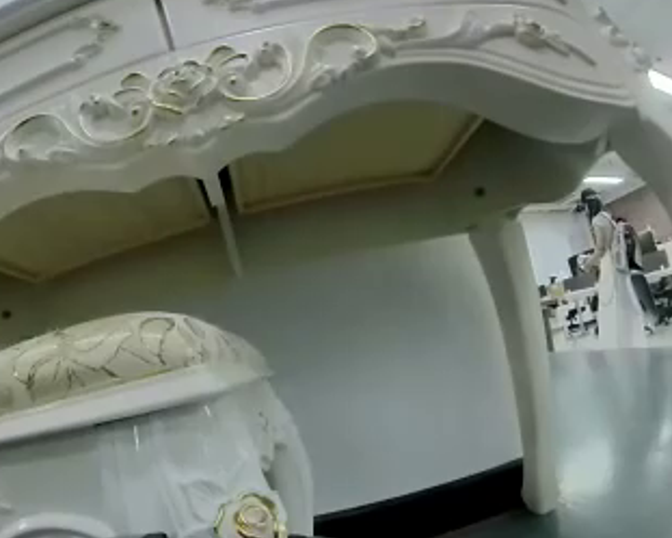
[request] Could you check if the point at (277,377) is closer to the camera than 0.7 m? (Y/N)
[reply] Y.
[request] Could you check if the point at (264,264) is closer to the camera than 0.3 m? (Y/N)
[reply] N.
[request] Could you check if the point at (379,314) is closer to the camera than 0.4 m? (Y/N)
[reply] N.
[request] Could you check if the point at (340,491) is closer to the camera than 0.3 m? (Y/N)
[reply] N.
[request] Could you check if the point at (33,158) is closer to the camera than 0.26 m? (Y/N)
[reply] Y.
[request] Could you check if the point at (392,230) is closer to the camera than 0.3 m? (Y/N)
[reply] N.
